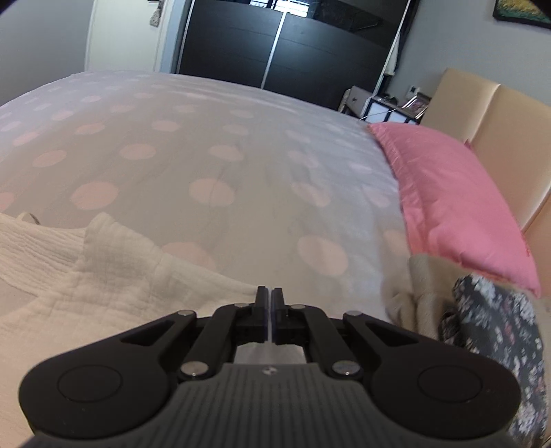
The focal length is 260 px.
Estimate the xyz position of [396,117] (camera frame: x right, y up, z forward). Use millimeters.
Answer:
(736, 674, 1291)

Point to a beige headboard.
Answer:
(499, 117)

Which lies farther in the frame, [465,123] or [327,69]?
[327,69]

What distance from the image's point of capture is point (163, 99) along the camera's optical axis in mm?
682

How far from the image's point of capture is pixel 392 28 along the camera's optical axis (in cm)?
150.0

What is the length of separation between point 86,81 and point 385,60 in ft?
7.080

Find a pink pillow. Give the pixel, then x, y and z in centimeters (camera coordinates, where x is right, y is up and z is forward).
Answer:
(455, 200), at (40.3, 7.0, 46.1)

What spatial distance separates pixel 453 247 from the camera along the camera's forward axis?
39.7 centimetres

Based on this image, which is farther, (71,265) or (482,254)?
(482,254)

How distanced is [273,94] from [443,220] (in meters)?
0.958

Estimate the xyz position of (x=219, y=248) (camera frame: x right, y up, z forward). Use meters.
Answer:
(-0.062, -0.019, 0.305)

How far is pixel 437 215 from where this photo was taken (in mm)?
452

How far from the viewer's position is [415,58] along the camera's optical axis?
145.5cm

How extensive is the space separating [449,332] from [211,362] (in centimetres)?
24.6

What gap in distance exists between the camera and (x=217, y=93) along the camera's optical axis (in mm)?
854

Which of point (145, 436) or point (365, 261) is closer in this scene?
point (145, 436)

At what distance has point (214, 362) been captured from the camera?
59 mm

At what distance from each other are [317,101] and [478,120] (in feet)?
4.744

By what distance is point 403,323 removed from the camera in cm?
25.9
